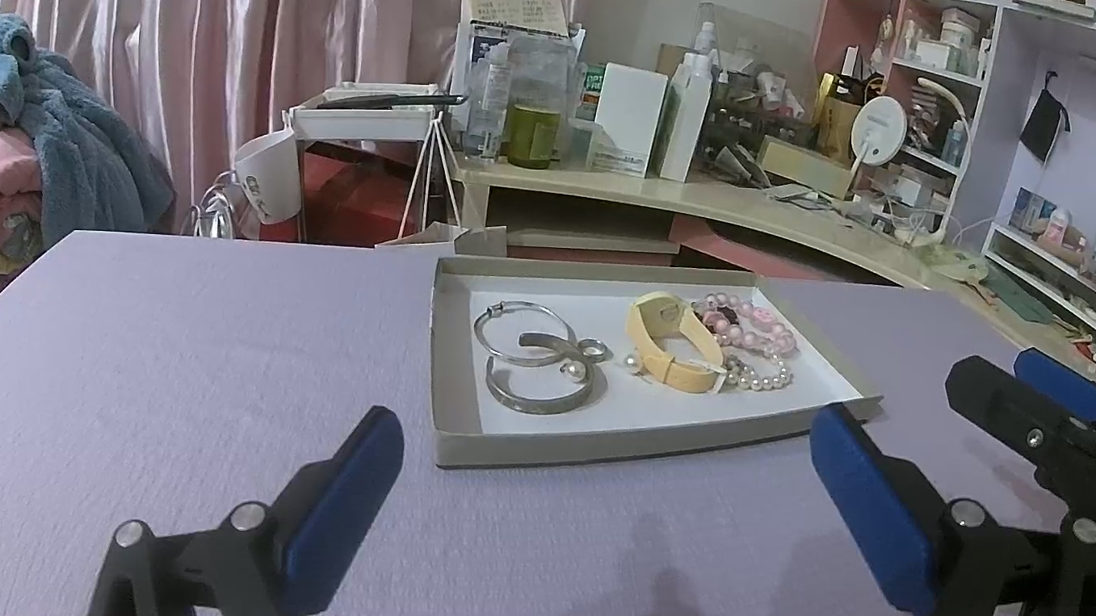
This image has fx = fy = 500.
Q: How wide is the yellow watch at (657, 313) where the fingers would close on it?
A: The yellow watch at (657, 313): about 74 millimetres.
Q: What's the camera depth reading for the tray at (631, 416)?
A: About 289 millimetres from the camera.
